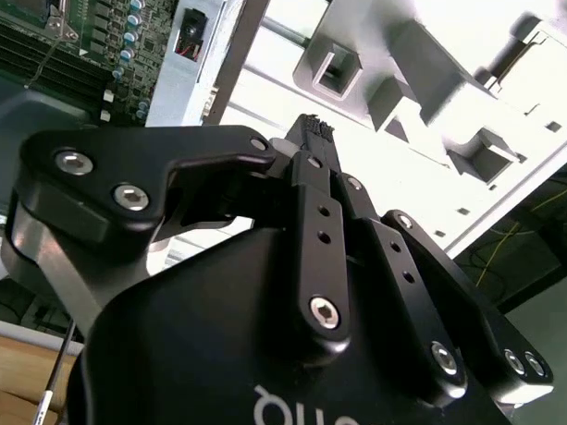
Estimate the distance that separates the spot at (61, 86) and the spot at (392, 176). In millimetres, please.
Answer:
329
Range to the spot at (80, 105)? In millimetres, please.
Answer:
329
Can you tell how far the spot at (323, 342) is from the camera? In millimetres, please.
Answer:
65
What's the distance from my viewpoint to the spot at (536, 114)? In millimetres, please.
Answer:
339
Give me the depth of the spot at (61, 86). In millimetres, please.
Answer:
318
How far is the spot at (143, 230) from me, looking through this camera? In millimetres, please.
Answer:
72
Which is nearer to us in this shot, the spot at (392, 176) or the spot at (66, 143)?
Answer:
spot at (66, 143)
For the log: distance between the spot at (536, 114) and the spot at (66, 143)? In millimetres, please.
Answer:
393
